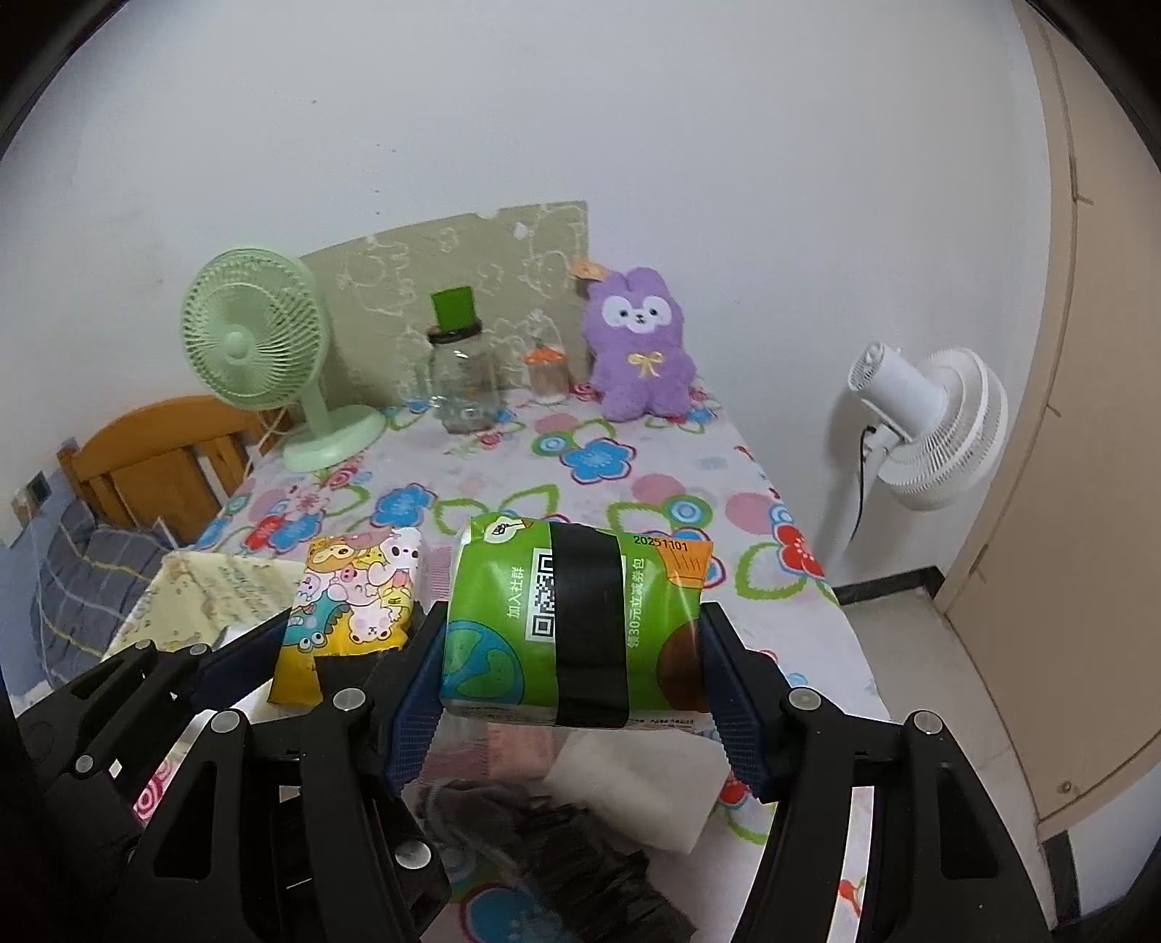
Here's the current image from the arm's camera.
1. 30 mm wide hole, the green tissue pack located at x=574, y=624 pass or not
nope
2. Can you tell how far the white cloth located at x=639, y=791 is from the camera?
195 mm
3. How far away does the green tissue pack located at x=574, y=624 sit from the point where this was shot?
104 mm
